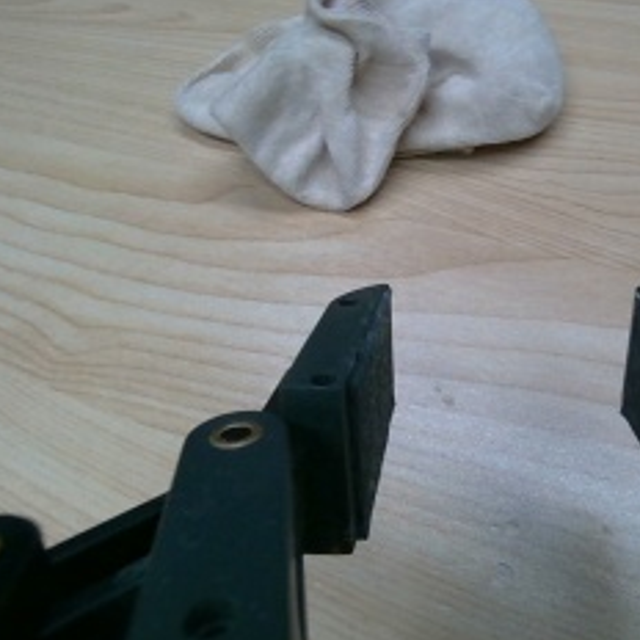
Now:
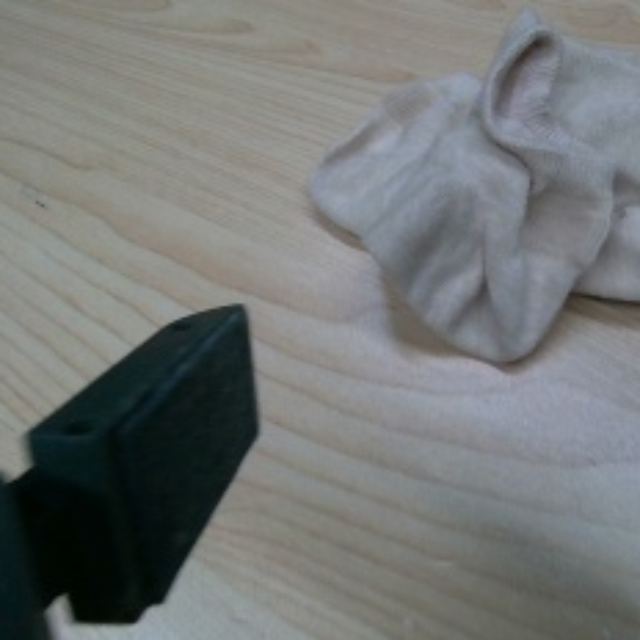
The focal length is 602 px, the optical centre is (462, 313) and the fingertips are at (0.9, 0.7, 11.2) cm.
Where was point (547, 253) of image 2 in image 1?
[379, 118]
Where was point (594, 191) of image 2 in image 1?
[411, 57]
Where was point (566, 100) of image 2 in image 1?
[392, 4]
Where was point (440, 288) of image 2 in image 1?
[285, 151]
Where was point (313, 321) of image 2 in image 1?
[177, 204]
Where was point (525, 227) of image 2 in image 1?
[356, 94]
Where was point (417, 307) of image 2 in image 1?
[265, 167]
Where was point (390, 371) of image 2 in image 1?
[247, 230]
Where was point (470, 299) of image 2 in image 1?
[313, 157]
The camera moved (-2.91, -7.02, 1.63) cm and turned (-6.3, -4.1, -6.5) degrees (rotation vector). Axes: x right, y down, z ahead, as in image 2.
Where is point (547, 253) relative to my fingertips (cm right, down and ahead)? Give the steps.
Same point in image 1: (379, 118)
Lens distortion: small
Without the rotation = (379, 118) rotated by (6.3, 4.1, 6.5) degrees = (447, 37)
Parallax in y = 37 - 253 = -216 px
Pixels from centre = 37 - 313 = -276 px
Depth = (focal length * move down - pixels from centre * move ahead) / parallax = (602 * (-7.02) - (-276) * 1.63) / (-216) = (-4226.04 - (-449.88)) / (-216) = -3776.16 / (-216) = 17.5 cm
Right of the camera = (x - centre x) * depth / focal length = (547 - 462) * 17.5 / 602 = 2.5 cm
Down from the camera = (y - centre y) * depth / focal length = (253 - 313) * 17.5 / 602 = -1.7 cm
From the fingertips = (right, down, depth) - fingertips = (2.5, -1.7, 17.5) - (0.9, 0.7, 11.2) = (1.6, -2.4, 6.3) cm
Would closing now pinch that exact spot? no
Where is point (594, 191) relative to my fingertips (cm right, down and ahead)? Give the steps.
Same point in image 1: (411, 57)
Lens distortion: small
Without the rotation = (411, 57) rotated by (6.3, 4.1, 6.5) degrees = (487, -27)
Parallax in y = -27 - 191 = -218 px
Pixels from centre = -27 - 313 = -340 px
Depth = (focal length * move down - pixels from centre * move ahead) / parallax = (602 * (-7.02) - (-340) * 1.63) / (-218) = (-4226.04 - (-554.2)) / (-218) = -3671.84 / (-218) = 16.8 cm
Right of the camera = (x - centre x) * depth / focal length = (594 - 462) * 16.8 / 602 = 3.7 cm
Down from the camera = (y - centre y) * depth / focal length = (191 - 313) * 16.8 / 602 = -3.4 cm
From the fingertips = (right, down, depth) - fingertips = (3.7, -3.4, 16.8) - (0.9, 0.7, 11.2) = (2.8, -4.1, 5.6) cm
Would closing now pinch that exact spot? no
